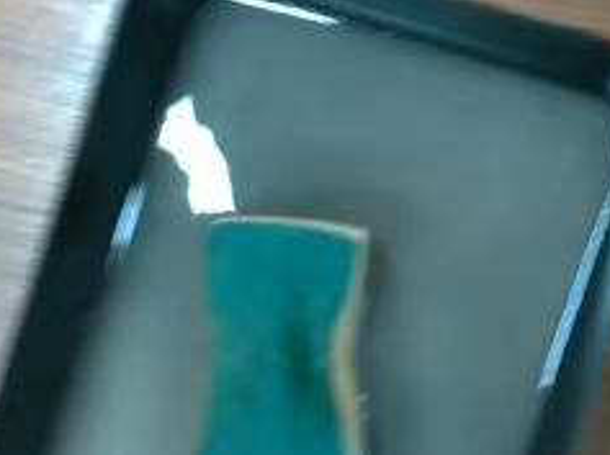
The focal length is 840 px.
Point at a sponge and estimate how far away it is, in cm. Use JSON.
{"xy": [284, 443], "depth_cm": 27.6}
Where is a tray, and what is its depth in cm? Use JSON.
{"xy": [323, 96], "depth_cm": 31.0}
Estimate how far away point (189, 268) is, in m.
0.315
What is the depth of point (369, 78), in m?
0.308
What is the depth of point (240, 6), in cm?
31.6
